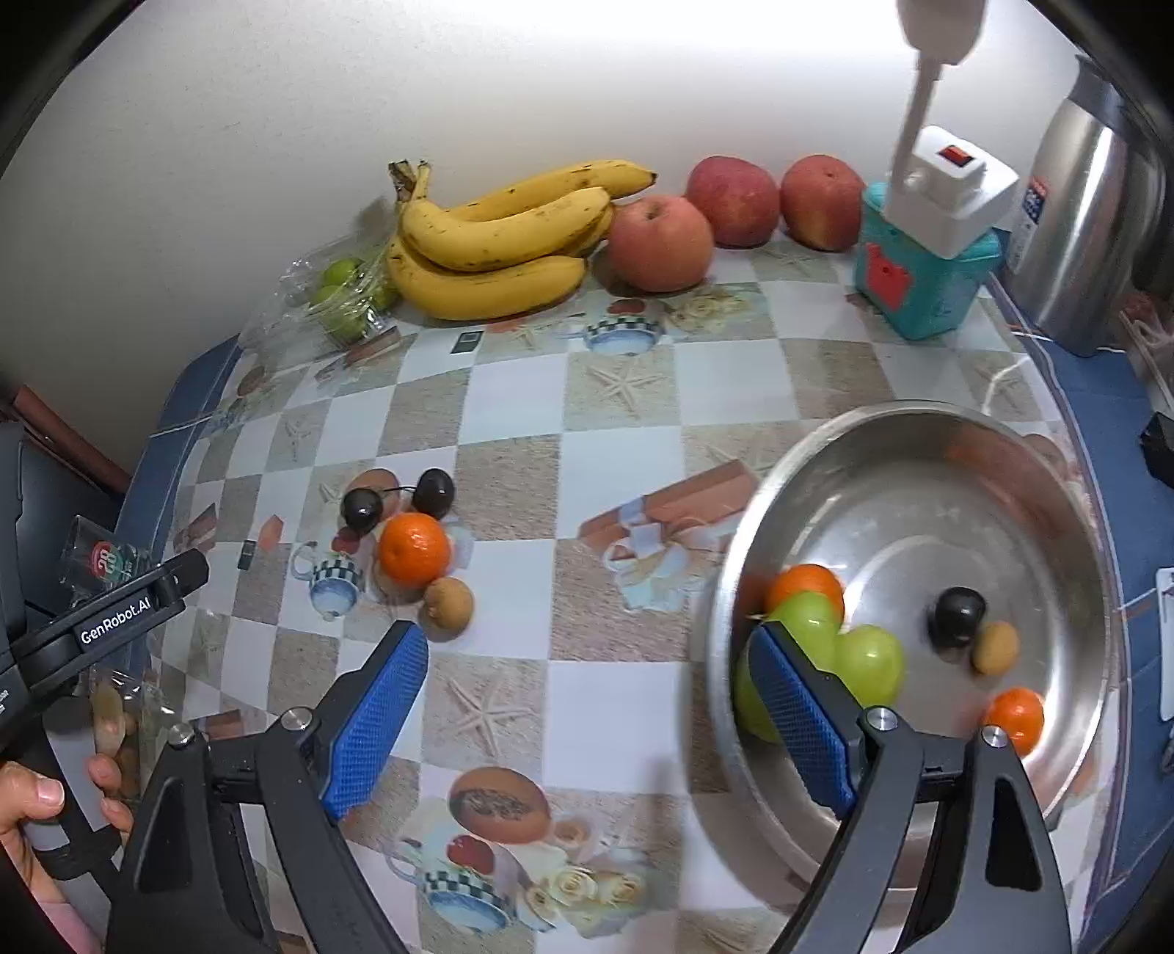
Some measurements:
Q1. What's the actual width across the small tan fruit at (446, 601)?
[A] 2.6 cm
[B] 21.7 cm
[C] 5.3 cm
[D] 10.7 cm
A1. A

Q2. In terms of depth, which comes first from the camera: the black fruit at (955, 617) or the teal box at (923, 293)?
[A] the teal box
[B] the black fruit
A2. B

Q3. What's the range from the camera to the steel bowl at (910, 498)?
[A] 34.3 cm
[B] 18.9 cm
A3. B

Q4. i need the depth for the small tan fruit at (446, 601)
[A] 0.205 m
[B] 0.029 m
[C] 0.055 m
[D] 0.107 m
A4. A

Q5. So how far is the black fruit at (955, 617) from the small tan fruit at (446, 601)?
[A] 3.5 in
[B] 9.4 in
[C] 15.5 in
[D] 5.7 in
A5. B

